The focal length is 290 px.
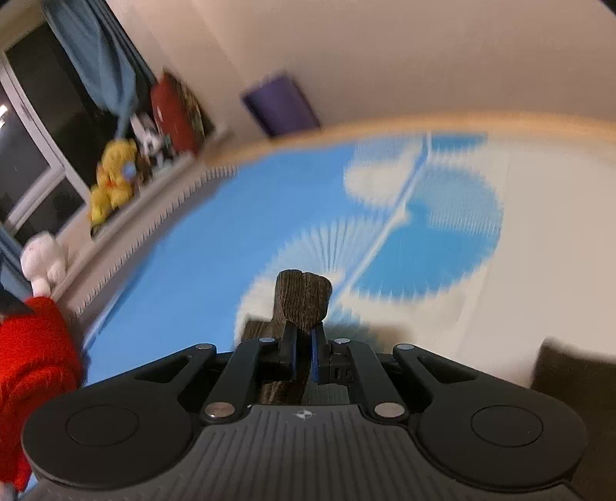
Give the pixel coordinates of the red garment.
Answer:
(35, 366)

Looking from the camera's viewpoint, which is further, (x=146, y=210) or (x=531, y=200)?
(x=146, y=210)

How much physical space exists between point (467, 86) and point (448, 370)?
94.9cm

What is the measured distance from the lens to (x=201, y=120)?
1.152 meters

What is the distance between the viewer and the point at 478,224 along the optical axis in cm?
31.4

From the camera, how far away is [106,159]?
3.544 ft

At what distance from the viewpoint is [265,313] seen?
1.299ft

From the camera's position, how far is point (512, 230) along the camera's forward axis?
11.08 inches

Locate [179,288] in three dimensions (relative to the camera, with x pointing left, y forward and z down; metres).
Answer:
(0.279, 0.581, 0.067)

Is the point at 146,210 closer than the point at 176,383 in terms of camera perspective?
No

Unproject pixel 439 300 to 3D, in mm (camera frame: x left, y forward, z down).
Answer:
(-138, 278, 45)

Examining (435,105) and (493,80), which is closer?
(493,80)

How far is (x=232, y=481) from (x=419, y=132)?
2.104 ft

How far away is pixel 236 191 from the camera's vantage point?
0.835m

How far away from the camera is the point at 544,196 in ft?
0.928

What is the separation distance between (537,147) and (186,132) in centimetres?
127.9

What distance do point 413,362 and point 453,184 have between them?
390mm

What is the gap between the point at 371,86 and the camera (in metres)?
0.897
